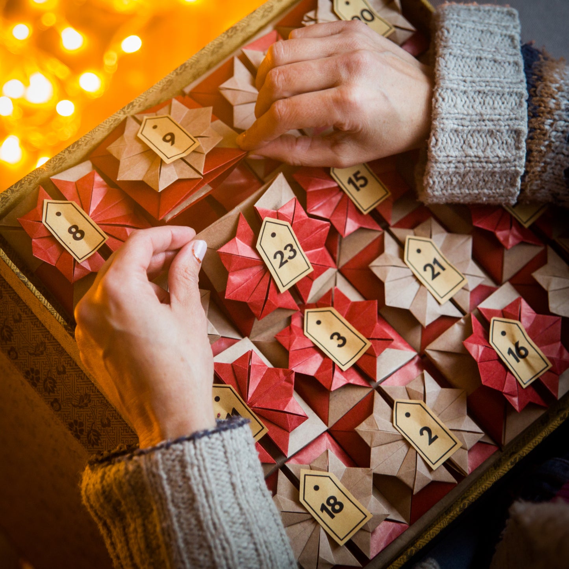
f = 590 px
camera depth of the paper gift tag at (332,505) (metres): 0.347
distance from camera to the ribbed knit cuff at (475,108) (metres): 0.380
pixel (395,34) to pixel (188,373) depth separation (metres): 0.113
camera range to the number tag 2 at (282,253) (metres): 0.361
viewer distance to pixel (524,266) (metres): 0.409
